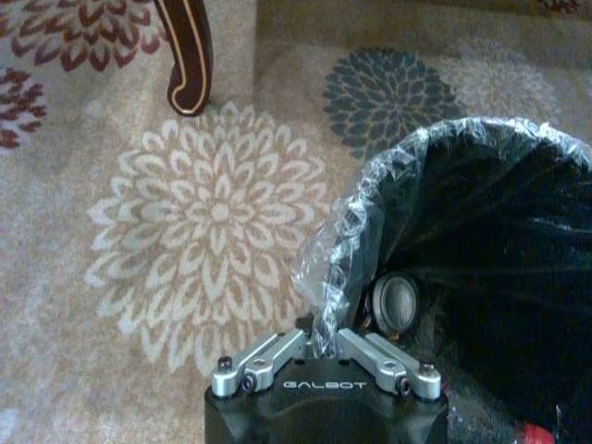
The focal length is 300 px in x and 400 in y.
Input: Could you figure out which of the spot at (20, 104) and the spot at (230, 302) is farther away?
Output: spot at (20, 104)
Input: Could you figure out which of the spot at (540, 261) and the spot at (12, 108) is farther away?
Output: spot at (12, 108)
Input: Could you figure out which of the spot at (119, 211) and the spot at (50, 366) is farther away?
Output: spot at (119, 211)
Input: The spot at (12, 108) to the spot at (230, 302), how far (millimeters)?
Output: 541
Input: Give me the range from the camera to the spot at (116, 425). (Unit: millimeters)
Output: 406
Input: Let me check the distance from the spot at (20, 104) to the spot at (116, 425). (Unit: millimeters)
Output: 533
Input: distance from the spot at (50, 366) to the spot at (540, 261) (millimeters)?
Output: 597
